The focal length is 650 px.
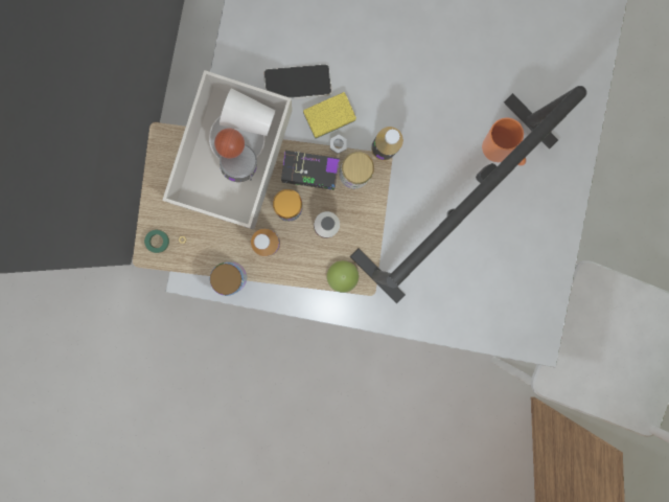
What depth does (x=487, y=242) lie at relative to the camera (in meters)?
1.574

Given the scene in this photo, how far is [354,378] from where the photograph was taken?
2.391 m

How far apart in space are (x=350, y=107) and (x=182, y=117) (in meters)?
1.033

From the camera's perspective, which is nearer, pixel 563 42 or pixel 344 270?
pixel 344 270

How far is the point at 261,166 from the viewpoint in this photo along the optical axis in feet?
5.067

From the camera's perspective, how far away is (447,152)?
157.0cm

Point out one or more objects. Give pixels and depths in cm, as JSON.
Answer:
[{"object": "bottle", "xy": [266, 243], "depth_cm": 131.7}, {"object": "phone", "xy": [299, 81], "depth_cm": 154.6}, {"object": "can", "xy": [287, 205], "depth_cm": 142.8}]

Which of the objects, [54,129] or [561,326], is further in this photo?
[561,326]

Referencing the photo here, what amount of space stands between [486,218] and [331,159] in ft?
1.334

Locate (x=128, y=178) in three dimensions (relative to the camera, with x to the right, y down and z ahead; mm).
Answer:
(-672, -236, 2108)

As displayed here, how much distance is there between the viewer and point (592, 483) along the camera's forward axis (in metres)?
1.912

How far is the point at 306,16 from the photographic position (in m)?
1.556

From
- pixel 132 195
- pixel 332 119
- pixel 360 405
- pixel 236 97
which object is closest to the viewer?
pixel 236 97

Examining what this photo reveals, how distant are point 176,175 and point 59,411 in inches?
52.59

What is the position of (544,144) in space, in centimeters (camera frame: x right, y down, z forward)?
(51.2, -25.9, 158.1)

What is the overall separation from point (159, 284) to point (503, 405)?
4.418ft

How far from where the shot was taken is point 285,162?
58.42 inches

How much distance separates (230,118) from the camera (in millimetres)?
1438
